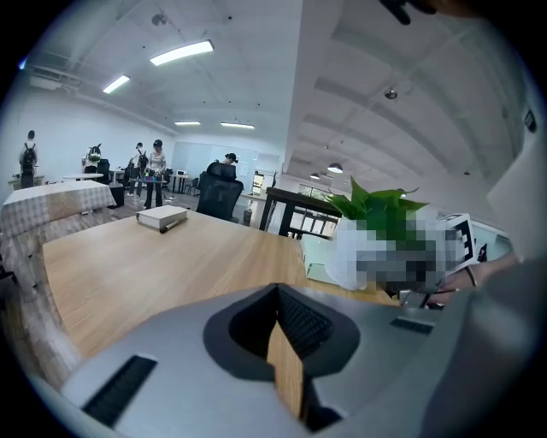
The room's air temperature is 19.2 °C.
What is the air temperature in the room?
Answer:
The air temperature in the room is 19.2 °C.
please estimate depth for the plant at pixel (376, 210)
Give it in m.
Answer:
0.141 meters
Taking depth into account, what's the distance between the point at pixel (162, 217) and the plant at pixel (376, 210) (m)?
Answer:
0.676 meters
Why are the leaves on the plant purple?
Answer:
They aren't purple; they're green.
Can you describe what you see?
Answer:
A gripper is held over a wooden table in a large white room, with some furniture and several people in the background.
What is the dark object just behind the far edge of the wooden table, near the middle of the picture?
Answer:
It is a black office chair.
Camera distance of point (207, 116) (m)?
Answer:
4.091 meters
